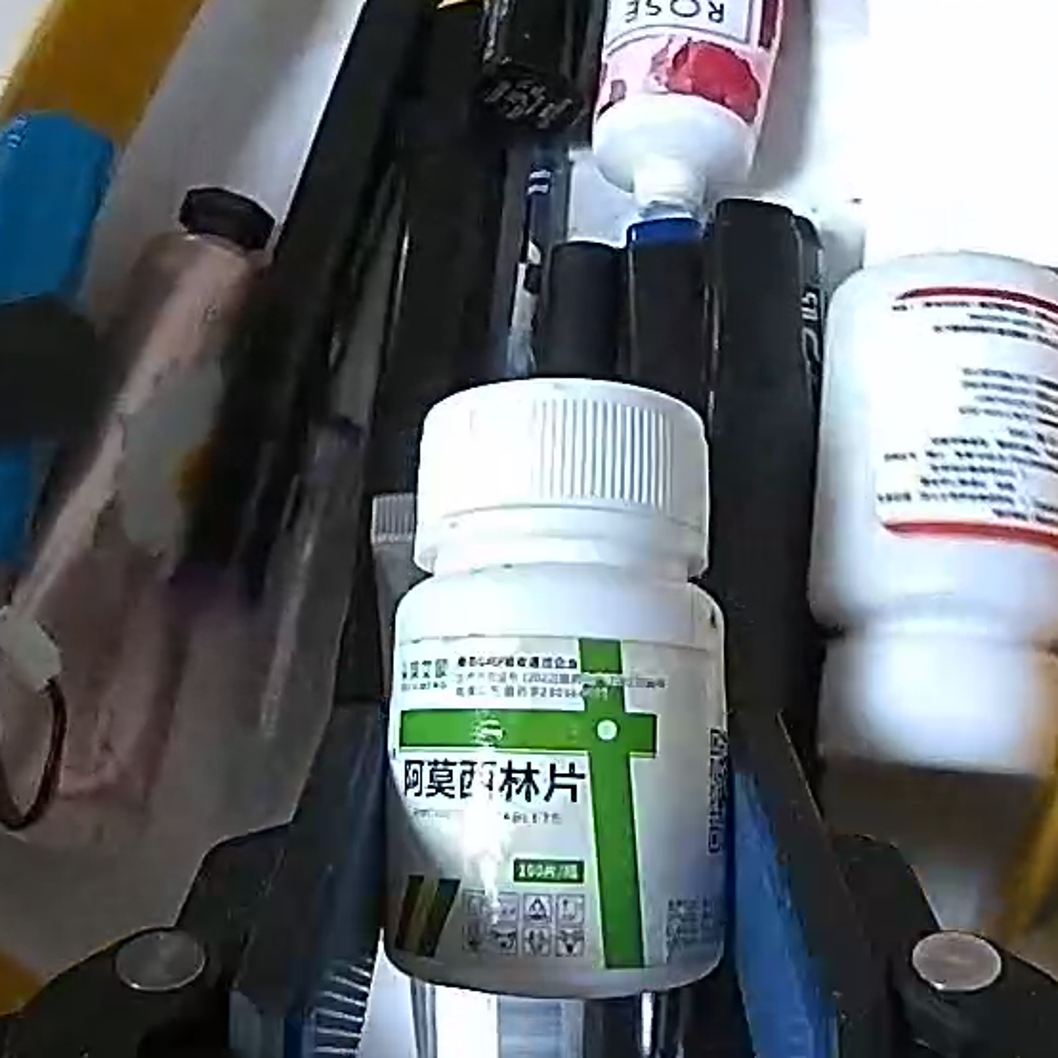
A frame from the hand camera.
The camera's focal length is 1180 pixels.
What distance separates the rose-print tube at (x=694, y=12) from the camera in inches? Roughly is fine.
About 7 in
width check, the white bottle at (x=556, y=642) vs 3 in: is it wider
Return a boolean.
False
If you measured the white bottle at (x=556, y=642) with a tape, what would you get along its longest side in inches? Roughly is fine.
About 2 in
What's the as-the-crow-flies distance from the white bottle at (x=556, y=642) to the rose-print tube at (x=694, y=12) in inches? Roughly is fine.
About 5 in
